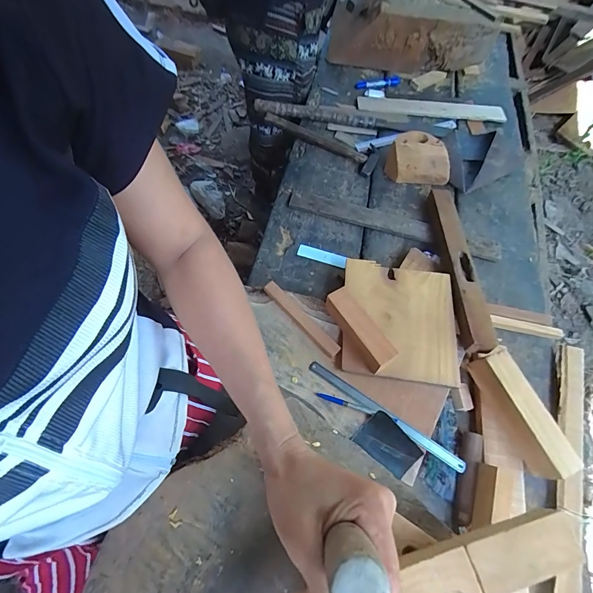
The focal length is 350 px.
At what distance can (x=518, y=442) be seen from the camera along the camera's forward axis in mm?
600

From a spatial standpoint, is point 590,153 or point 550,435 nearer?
point 550,435

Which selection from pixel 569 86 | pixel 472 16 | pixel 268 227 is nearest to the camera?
pixel 268 227

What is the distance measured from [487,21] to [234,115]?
1.23 metres

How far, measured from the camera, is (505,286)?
2.573ft

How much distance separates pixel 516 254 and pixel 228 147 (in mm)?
1375

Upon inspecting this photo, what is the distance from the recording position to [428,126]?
0.99m

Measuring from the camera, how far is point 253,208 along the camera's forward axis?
1.58m

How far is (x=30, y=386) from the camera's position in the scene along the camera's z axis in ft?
0.55

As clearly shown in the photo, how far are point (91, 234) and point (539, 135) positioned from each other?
221.3cm

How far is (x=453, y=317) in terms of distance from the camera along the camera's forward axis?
0.69m

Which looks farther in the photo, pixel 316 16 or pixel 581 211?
pixel 581 211

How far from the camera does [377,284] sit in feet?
2.35

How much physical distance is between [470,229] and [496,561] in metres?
0.71

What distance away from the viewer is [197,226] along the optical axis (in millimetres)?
316

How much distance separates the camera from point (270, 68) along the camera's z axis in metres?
0.93

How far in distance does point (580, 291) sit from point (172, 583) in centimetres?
168.8

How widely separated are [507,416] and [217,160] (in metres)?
1.55

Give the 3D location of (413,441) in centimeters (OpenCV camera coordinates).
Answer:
(19.4, 24.0, 58.5)

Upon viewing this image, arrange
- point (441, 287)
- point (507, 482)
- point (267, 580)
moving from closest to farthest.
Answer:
point (267, 580), point (507, 482), point (441, 287)

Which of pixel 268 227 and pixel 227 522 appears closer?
pixel 227 522

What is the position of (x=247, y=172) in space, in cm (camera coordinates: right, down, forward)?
(-23.0, -58.6, 167.1)

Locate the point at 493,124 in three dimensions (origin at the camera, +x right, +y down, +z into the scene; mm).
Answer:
(558, -486, 996)
